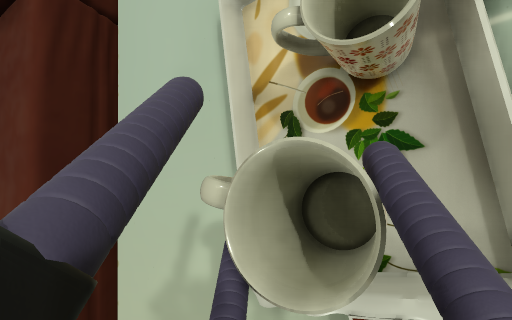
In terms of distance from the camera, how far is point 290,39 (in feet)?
0.806

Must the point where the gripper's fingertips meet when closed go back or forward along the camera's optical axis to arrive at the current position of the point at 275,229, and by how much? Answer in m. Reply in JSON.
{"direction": "forward", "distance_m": 0.035}

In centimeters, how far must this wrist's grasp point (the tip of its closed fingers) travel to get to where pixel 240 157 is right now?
15.2

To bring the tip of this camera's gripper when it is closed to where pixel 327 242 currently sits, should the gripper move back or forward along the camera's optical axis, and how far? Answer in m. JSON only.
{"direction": "forward", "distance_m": 0.058}

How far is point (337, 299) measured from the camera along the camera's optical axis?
11.1 centimetres

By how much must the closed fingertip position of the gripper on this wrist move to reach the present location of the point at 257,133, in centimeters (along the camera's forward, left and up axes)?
(17.3, 0.4, 3.4)

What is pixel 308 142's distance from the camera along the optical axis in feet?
0.404

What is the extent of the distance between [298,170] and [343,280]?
71 mm

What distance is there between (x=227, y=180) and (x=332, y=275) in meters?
0.090

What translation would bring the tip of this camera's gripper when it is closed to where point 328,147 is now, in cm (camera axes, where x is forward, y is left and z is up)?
(-2.3, -2.6, 0.9)

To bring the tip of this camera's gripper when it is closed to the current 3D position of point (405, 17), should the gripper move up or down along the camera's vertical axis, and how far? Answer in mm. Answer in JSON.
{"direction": "up", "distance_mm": 91}

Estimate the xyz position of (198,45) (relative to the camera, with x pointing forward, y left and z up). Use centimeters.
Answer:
(38.0, 8.1, 16.1)

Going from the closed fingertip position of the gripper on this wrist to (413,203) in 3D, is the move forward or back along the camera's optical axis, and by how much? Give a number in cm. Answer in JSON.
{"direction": "back", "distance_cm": 5.3}

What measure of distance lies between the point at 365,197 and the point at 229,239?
103mm

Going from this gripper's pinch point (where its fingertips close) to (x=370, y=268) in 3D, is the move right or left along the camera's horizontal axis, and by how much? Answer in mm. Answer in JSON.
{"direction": "right", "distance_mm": 39}

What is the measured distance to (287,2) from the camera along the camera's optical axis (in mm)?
309

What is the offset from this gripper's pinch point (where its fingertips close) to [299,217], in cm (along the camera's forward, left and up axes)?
(6.5, -2.7, -4.0)

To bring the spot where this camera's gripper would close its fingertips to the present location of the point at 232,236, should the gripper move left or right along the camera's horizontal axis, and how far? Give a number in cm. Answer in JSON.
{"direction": "left", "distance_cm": 1.8}

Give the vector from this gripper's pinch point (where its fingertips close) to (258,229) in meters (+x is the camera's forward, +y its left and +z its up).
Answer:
(0.020, 0.005, -0.038)

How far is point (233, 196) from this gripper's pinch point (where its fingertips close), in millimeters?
24
